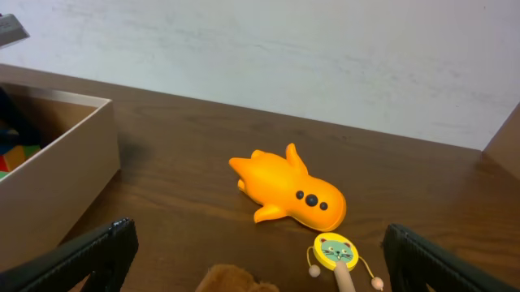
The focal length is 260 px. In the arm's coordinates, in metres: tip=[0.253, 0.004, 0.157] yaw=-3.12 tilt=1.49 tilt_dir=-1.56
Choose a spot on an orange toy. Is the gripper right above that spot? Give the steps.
Orange toy: at (293, 194)
Where the gripper would land: below the image
Gap right in the image ≈ 0.054 m
Gap up in the image ≈ 0.172 m
Image right, in the arm's axes = (cos(yaw), sin(yaw)) = (cos(-3.12), sin(-3.12)) = (-1.000, -0.022)
Image up, in the arm's axes = (-sin(yaw), cos(yaw)) = (0.022, -1.000)
Move = gap right × image right + gap up × image up = 0.054 × (-1.000, -0.022) + 0.172 × (0.022, -1.000) = (-0.050, -0.173) m
Target = tip + move = (0.253, 0.004) + (-0.050, -0.173) = (0.203, -0.169) m
Distance to move = √((-0.050)² + (-0.173)²) = 0.180 m
Lined up (within 0.02 m)? 0.180 ≥ 0.02, so no
